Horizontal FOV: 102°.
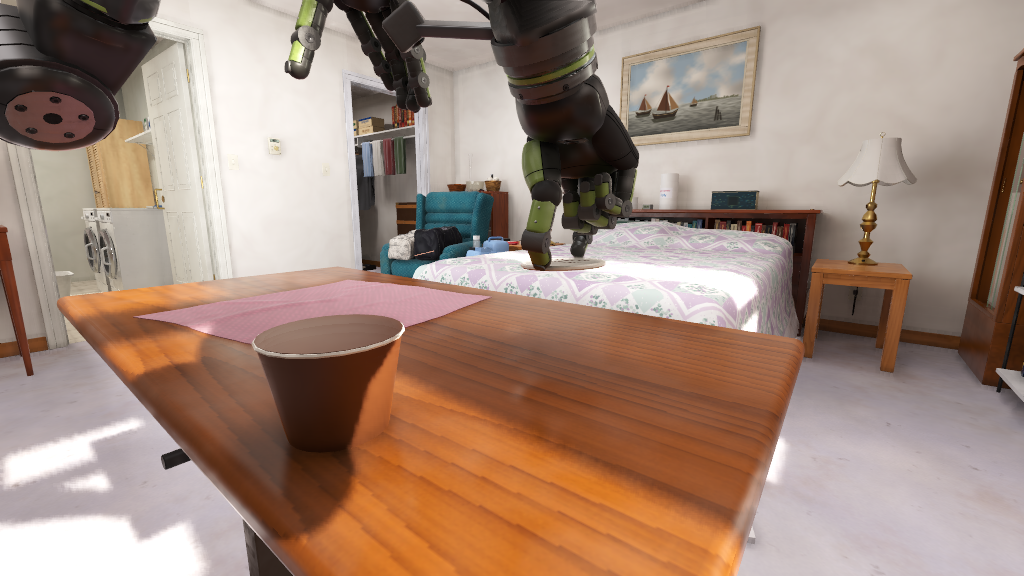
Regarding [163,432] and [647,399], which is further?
[163,432]

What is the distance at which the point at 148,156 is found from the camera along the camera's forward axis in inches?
187.38

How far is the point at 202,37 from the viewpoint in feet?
9.734

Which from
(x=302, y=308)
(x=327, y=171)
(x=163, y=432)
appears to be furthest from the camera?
(x=327, y=171)

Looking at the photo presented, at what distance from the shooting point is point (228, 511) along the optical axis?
3.925 ft

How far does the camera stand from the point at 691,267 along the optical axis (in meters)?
1.791

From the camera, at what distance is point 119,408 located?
5.944 ft

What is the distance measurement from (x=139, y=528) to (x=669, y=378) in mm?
1521

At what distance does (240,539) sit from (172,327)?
1.019 m

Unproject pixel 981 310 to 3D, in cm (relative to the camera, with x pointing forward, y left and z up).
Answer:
(222.6, -249.1, -11.9)

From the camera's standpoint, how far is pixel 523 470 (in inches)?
6.97

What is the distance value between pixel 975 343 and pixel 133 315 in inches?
134.39

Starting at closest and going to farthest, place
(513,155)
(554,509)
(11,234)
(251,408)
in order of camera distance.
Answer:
1. (554,509)
2. (251,408)
3. (11,234)
4. (513,155)

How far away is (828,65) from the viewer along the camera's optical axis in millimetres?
2783

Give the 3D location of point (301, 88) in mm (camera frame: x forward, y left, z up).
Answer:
(3544, 1778, 1685)

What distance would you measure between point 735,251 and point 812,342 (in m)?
0.676

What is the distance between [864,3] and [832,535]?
10.446 feet

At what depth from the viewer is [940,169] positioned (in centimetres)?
253.3

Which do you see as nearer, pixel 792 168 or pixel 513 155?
pixel 792 168

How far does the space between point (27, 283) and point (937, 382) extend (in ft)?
16.478

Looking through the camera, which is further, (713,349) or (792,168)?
(792,168)

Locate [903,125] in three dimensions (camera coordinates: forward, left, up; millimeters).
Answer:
(2604, -2430, 1009)

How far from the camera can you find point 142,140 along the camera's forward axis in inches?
169.99
